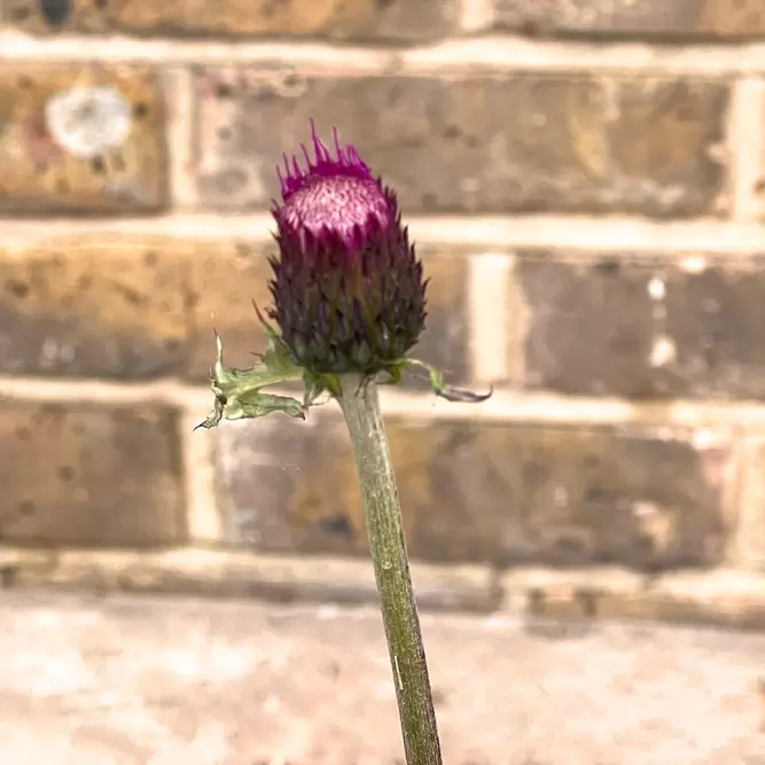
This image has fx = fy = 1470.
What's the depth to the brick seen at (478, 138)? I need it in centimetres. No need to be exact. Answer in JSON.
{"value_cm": 60}
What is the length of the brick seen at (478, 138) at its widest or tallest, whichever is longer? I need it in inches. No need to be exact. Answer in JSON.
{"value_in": 8}
